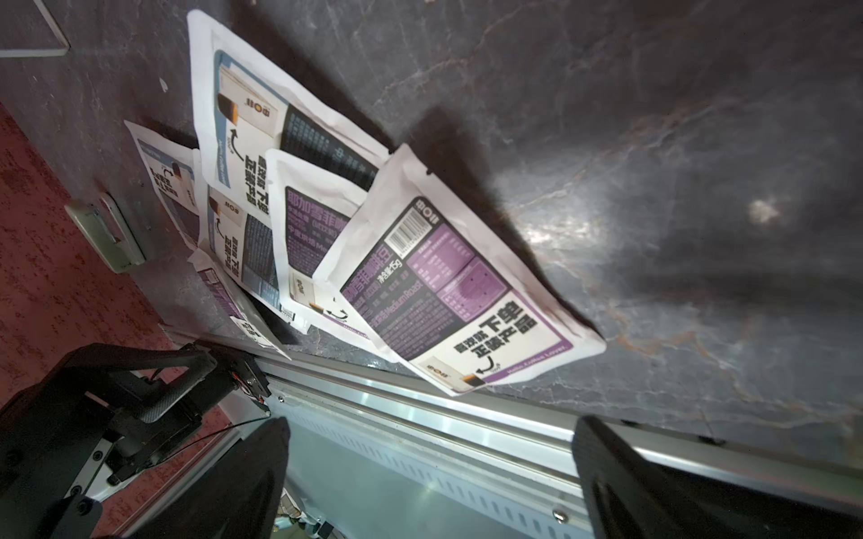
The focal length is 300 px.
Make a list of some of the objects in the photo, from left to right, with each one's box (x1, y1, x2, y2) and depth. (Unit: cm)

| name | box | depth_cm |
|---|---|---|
| white purple coffee packet | [188, 249, 290, 359] | 27.7 |
| white purple coffee packet | [266, 149, 378, 354] | 15.6 |
| white purple coffee packet | [313, 145, 606, 395] | 14.2 |

